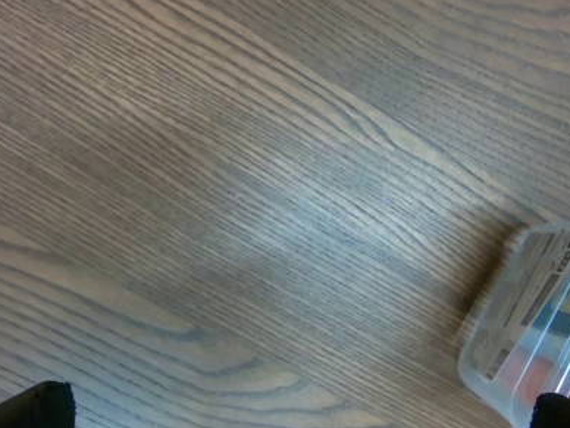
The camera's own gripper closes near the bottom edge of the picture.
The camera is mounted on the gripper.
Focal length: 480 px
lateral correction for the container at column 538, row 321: right
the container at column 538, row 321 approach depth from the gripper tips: 12cm
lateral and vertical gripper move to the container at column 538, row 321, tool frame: right 12cm, down 6cm
